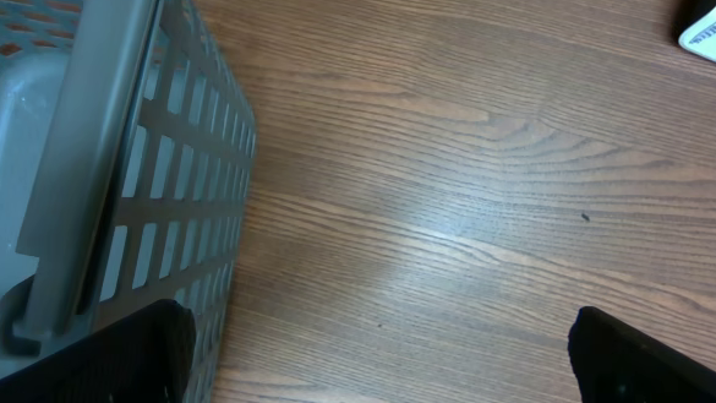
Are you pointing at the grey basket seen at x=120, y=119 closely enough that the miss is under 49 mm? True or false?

false

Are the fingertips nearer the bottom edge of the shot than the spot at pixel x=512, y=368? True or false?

false

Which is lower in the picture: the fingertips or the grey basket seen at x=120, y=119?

the fingertips

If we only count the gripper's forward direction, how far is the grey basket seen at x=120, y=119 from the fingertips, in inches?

1.3 in

